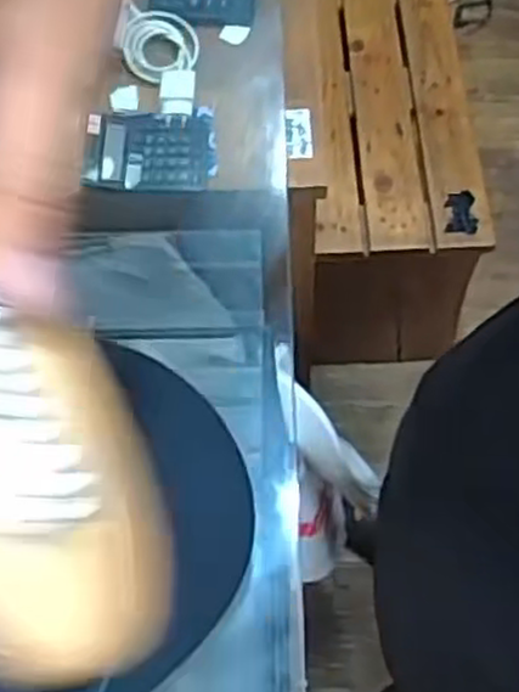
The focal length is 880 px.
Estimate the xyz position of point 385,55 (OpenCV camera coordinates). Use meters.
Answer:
(0.217, -0.503, 1.470)

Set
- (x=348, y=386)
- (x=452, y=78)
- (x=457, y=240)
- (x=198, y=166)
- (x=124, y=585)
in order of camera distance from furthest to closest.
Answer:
(x=348, y=386), (x=452, y=78), (x=457, y=240), (x=198, y=166), (x=124, y=585)

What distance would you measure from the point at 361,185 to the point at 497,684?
1.02 meters

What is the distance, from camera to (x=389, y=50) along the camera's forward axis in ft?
4.84

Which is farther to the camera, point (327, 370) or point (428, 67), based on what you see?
point (327, 370)

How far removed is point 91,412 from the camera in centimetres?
21.1

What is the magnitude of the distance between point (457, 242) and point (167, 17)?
54.1 cm

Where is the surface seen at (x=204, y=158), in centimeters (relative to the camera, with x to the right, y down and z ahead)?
(-6.5, -22.3, 101.8)

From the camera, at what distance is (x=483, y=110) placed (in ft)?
6.82

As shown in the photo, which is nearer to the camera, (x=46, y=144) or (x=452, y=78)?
(x=46, y=144)

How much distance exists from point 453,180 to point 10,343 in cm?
122.7

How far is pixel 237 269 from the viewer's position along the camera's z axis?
1.14 meters

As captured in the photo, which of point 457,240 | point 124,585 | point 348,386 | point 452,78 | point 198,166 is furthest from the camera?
point 348,386

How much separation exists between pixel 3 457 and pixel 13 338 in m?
0.03

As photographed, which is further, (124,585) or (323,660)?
(323,660)

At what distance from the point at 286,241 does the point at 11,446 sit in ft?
3.07

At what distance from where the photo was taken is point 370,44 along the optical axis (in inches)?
58.42

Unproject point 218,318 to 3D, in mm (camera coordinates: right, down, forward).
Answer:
(-55, -40, 1159)

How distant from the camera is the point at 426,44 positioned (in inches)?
58.73

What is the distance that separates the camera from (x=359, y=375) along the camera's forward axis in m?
1.77

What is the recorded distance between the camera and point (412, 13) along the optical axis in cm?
151.4

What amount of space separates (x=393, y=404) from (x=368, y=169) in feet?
1.84

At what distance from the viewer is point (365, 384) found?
176.9 cm
